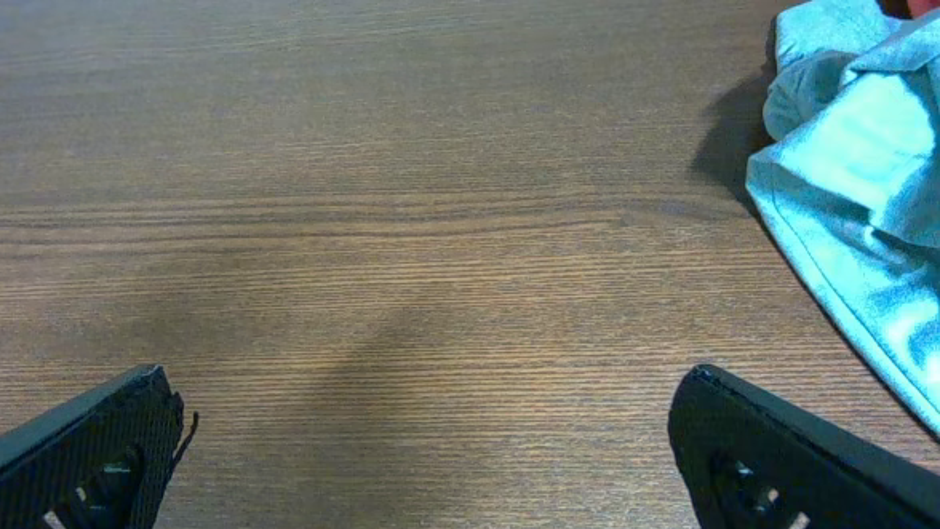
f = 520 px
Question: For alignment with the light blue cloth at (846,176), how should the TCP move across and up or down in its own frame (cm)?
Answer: Shift 18.3 centimetres to the right and 2.2 centimetres up.

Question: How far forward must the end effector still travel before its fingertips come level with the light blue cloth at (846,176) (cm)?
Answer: Still 15.2 centimetres.

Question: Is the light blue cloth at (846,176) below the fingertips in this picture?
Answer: No.

